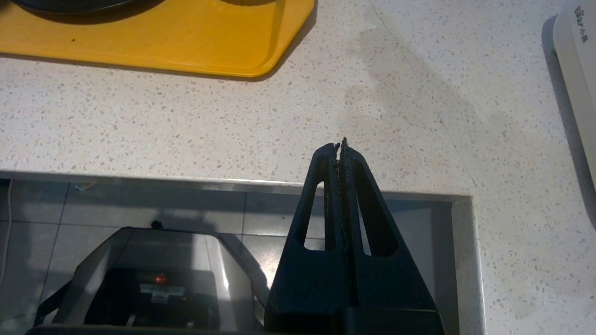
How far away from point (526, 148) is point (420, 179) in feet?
0.347

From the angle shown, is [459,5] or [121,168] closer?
[121,168]

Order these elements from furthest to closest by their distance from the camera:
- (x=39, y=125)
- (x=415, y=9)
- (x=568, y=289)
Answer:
(x=415, y=9), (x=39, y=125), (x=568, y=289)

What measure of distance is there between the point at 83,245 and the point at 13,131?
98.6 cm

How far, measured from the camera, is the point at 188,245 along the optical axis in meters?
0.859

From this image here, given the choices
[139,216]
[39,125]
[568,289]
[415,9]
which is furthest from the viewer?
[139,216]

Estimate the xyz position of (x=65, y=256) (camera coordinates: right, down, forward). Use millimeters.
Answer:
(-777, 298, 1075)

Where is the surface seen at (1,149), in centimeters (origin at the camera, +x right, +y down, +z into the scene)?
(-24.9, -1.5, 27.4)

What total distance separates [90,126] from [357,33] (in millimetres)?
255

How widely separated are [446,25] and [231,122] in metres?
0.229

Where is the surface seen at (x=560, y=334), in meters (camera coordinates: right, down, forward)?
(0.208, 0.132, 0.245)

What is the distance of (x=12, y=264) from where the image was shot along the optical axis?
41.75 inches

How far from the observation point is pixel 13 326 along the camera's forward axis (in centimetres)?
100.6

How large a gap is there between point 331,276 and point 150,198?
1.175 meters

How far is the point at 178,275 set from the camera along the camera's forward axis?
0.835 metres

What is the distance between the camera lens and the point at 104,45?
300 millimetres

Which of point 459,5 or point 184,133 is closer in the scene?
point 184,133

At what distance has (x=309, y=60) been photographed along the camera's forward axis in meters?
0.299

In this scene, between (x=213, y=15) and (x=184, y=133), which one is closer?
(x=184, y=133)

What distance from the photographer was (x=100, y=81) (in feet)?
0.955

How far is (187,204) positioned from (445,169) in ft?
3.307

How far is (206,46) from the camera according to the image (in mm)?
301

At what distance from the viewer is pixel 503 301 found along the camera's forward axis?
250mm
